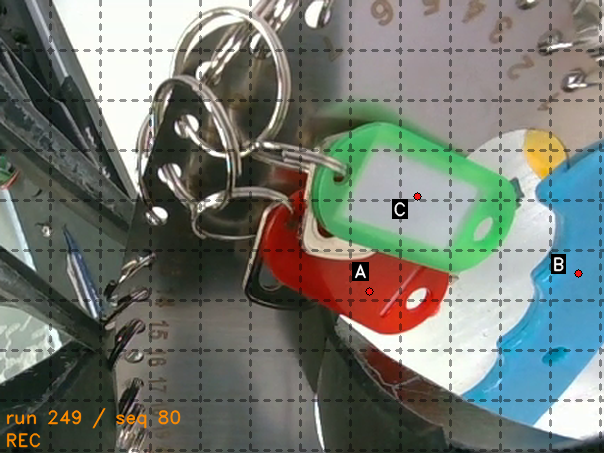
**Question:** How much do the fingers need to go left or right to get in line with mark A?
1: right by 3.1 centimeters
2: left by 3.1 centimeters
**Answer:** 1

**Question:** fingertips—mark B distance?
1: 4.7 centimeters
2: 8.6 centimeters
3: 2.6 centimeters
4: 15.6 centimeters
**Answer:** 2

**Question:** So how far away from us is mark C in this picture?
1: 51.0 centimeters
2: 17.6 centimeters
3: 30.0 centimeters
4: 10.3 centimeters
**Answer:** 4

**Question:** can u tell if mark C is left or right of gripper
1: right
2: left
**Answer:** 1

